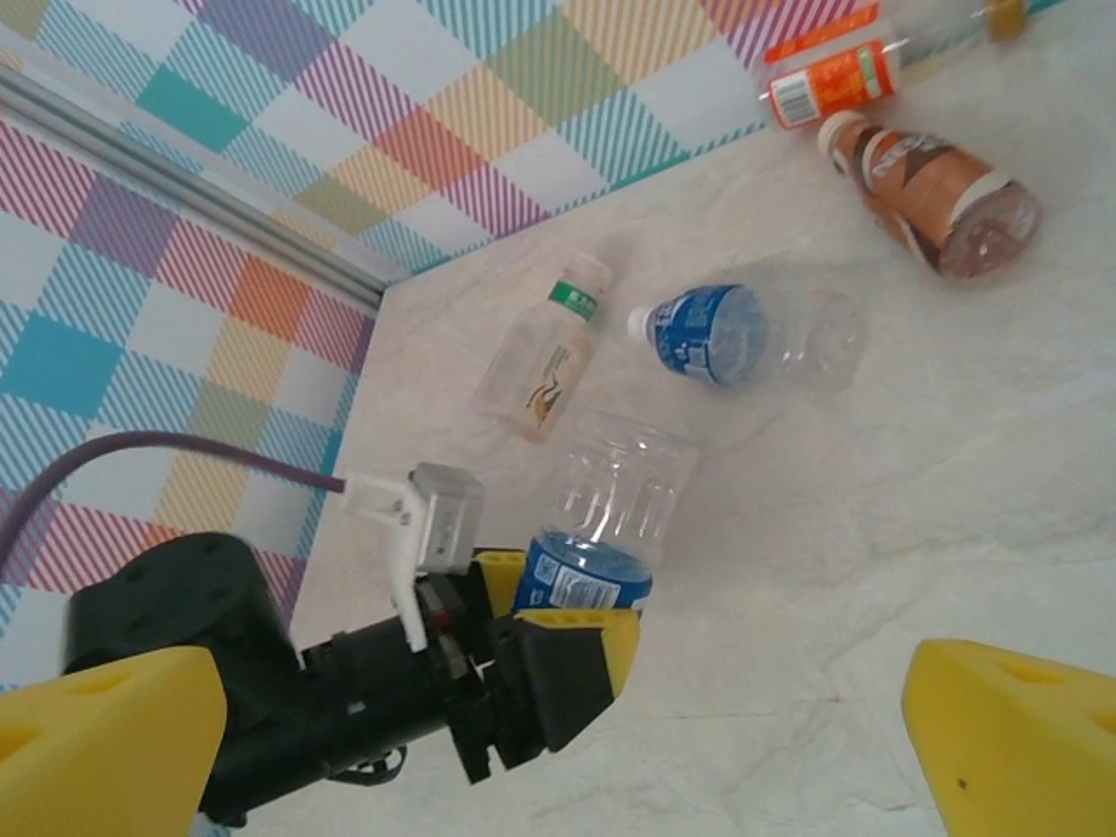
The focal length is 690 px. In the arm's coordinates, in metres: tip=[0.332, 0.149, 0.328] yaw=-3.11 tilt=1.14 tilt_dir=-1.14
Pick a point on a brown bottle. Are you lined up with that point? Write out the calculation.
Brown bottle: at (954, 210)
Going straight down, the gripper lands at: (1031, 778)
Error right in the image ~ 0.059 m (as if seen from straight overhead; perspective puts the point's pixel left of the landing spot)
Error up in the image ~ 0.251 m
Image right, in the arm's axes = (cos(yaw), sin(yaw)) = (cos(-3.11), sin(-3.11)) = (-1.000, -0.032)
Image up, in the arm's axes = (-sin(yaw), cos(yaw)) = (0.032, -1.000)
Move = error right * image right + error up * image up = 0.059 * (-1.000, -0.032) + 0.251 * (0.032, -1.000) = (-0.051, -0.253) m
Target = tip + move = (0.332, 0.149) + (-0.051, -0.253) = (0.281, -0.104) m
Distance to move = sqrt((-0.051)**2 + (-0.253)**2) = 0.258 m
Lined up (within 0.02 m)? 0.258 >= 0.02, so no
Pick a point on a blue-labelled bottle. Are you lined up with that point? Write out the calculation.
Blue-labelled bottle: at (726, 335)
Going straight down, the gripper lands at: (1031, 778)
Error right in the image ~ -0.083 m
Error up in the image ~ 0.256 m
Image right, in the arm's axes = (cos(yaw), sin(yaw)) = (cos(-3.11), sin(-3.11)) = (-1.000, -0.032)
Image up, in the arm's axes = (-sin(yaw), cos(yaw)) = (0.032, -1.000)
Move = error right * image right + error up * image up = -0.083 * (-1.000, -0.032) + 0.256 * (0.032, -1.000) = (0.091, -0.253) m
Target = tip + move = (0.332, 0.149) + (0.091, -0.253) = (0.423, -0.104) m
Distance to move = sqrt(0.091**2 + (-0.253)**2) = 0.269 m
Lined up (within 0.02 m)? 0.269 >= 0.02, so no
